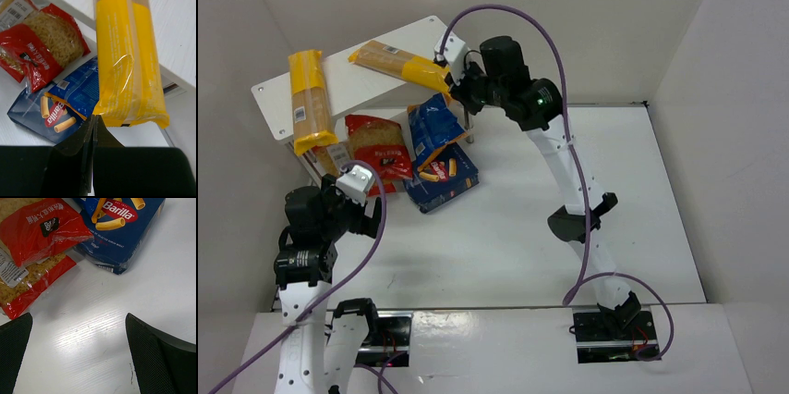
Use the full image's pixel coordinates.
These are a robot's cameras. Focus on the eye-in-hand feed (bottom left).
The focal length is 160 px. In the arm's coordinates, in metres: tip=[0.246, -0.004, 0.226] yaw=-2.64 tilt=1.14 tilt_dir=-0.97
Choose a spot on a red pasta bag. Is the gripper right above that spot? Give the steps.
Red pasta bag: pixel (35, 226)
Spot straight below the gripper: (102, 329)
Gap right in the image ≈ -0.092 m
Gap up in the image ≈ 0.160 m
Image right, in the arm's axes = (cos(yaw), sin(yaw)) = (cos(-2.64), sin(-2.64)) = (-0.877, -0.481)
Image up, in the arm's axes = (-sin(yaw), cos(yaw)) = (0.481, -0.877)
Move = gap right · image right + gap up · image up = -0.092 · (-0.877, -0.481) + 0.160 · (0.481, -0.877) = (0.158, -0.096) m
Goal = tip + move = (0.246, -0.004) + (0.158, -0.096) = (0.404, -0.100) m
Length of the move = √(0.158² + (-0.096)²) = 0.185 m
Lined up (within 0.02 m)? 0.185 ≥ 0.02, so no
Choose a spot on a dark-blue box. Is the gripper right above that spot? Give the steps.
Dark-blue box: pixel (129, 235)
Spot straight below the gripper: (102, 329)
Gap right in the image ≈ 0.065 m
Gap up in the image ≈ 0.179 m
Image right, in the arm's axes = (cos(yaw), sin(yaw)) = (cos(-2.64), sin(-2.64)) = (-0.877, -0.481)
Image up, in the arm's axes = (-sin(yaw), cos(yaw)) = (0.481, -0.877)
Move = gap right · image right + gap up · image up = 0.065 · (-0.877, -0.481) + 0.179 · (0.481, -0.877) = (0.029, -0.188) m
Goal = tip + move = (0.246, -0.004) + (0.029, -0.188) = (0.275, -0.192) m
Length of the move = √(0.029² + (-0.188)²) = 0.190 m
Lined up (within 0.02 m)? 0.190 ≥ 0.02, so no
